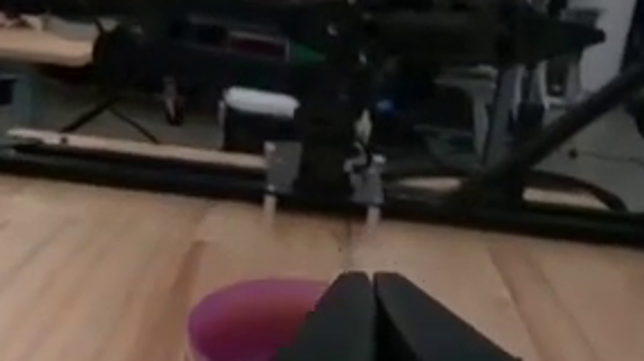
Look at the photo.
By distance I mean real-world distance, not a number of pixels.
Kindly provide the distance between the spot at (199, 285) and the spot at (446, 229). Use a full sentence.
The vector from the spot at (199, 285) to the spot at (446, 229) has a length of 0.312 metres.
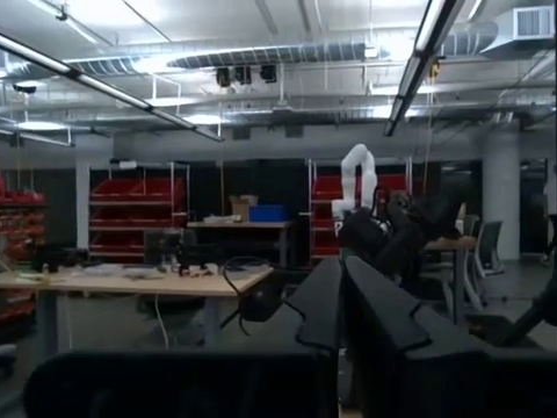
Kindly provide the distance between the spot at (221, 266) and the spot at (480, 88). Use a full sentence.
The vector from the spot at (221, 266) to the spot at (480, 88) has a length of 3.863 metres.
